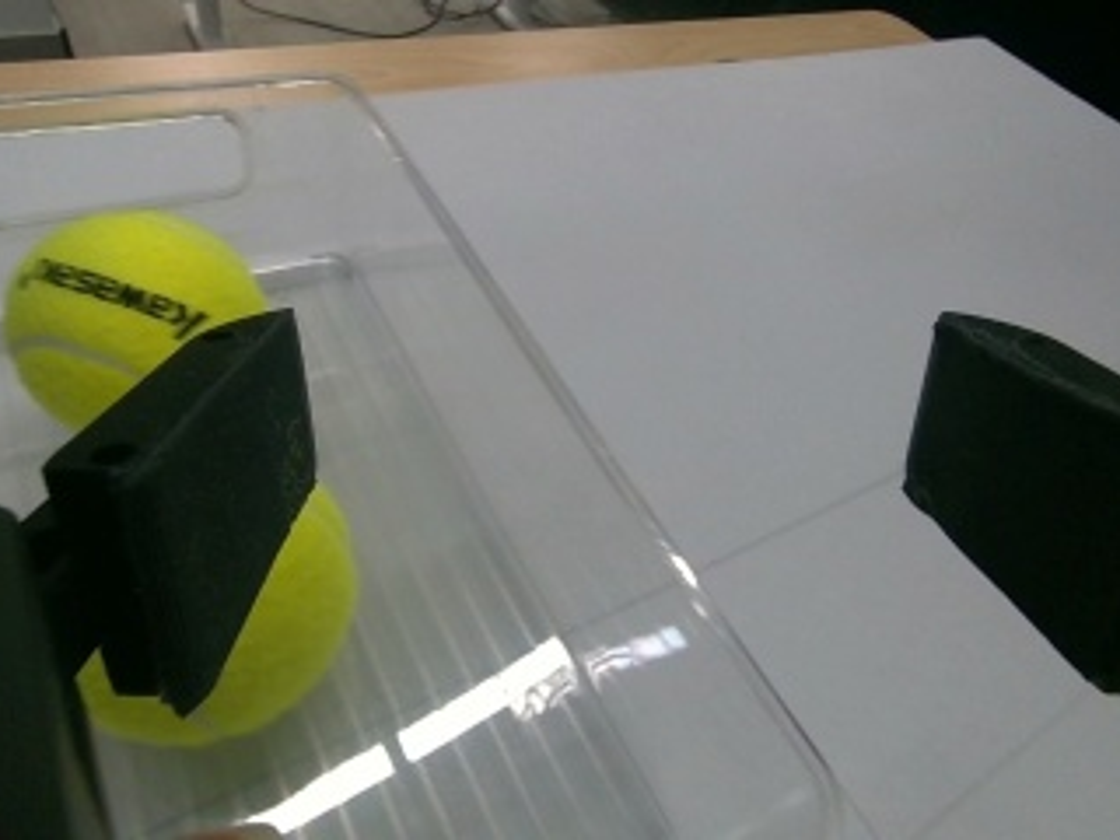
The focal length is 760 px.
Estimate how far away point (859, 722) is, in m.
0.22
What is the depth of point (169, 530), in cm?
6.9
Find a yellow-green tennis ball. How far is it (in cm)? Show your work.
Pixel: (134, 278)
Opposite edges: (14, 362), (212, 236)
Apparent size = sqrt((212 - 14)**2 + (362 - 236)**2) = 235 px
True size ~ 6.1 cm
Distance from the camera = focal length * true size / apparent size = 760 * 6.1 / 235 = 19.7 cm
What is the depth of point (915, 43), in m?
0.67
